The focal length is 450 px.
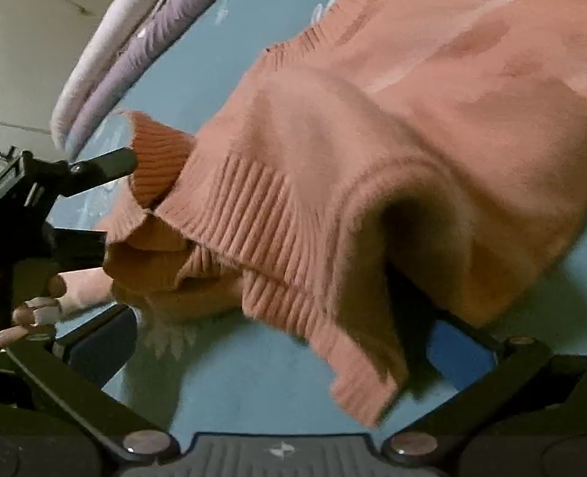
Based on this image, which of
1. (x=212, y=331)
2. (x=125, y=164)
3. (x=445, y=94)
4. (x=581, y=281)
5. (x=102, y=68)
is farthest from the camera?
(x=102, y=68)

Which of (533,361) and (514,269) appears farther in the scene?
(514,269)

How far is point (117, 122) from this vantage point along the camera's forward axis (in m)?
1.025

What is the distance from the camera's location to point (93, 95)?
1.258m

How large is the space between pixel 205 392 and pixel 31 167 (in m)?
0.182

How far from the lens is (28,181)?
9.13 inches

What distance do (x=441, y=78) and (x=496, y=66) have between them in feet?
0.139

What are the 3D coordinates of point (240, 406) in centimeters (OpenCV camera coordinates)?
(-3.2, 10.1, 25.8)

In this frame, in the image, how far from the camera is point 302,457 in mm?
56

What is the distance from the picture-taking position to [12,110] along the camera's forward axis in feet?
6.053

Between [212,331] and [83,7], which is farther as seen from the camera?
[83,7]

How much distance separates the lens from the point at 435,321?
0.388 ft

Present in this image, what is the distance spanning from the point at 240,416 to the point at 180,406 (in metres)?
0.070

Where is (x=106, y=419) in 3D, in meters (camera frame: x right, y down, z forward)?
(-0.029, 0.029, 0.062)

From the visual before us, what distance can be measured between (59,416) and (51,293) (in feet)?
0.905

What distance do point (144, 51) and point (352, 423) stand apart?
110.7 centimetres

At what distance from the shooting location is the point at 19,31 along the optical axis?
194.1cm

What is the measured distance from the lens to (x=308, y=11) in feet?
1.530

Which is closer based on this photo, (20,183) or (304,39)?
(20,183)

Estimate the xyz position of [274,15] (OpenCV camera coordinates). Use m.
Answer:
(-0.025, -0.292, 0.544)

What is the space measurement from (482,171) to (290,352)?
14.5 centimetres

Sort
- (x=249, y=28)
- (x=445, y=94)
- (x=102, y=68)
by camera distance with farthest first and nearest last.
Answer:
(x=102, y=68), (x=249, y=28), (x=445, y=94)

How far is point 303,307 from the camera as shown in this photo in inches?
8.29
